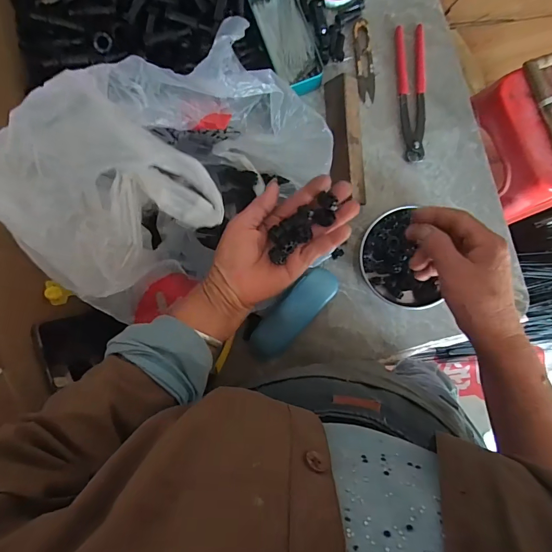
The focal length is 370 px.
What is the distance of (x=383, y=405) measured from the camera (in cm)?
31.5

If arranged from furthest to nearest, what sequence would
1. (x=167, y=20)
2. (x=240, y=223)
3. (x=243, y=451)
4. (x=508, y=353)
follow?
(x=167, y=20) > (x=240, y=223) > (x=508, y=353) > (x=243, y=451)

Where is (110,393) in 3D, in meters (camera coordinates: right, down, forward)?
(-0.127, 0.090, 0.283)

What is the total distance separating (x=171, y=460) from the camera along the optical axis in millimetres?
178

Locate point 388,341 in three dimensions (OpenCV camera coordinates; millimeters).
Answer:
(166, 97, 545)

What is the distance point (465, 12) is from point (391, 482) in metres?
1.810

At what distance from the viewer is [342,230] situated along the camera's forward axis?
14.45 inches

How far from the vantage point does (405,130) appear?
0.550 metres

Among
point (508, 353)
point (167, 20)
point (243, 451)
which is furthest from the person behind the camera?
point (167, 20)

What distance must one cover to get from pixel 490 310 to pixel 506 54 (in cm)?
154.0

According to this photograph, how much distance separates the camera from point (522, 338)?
302 mm

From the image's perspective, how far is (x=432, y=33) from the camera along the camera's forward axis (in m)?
0.561

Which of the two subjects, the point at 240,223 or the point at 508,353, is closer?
the point at 508,353

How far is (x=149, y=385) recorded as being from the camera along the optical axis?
0.302m

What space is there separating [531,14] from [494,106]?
0.884 m

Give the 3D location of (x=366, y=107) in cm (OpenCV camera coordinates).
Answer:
(13.6, -25.5, 55.9)

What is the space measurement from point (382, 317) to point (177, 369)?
0.333m

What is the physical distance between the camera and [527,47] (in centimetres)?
140.3

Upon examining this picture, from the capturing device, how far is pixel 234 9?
21.17 inches

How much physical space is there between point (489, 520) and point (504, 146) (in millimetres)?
980

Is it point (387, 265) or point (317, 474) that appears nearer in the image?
point (317, 474)

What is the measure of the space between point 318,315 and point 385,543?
38.8cm

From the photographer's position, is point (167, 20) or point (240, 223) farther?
point (167, 20)
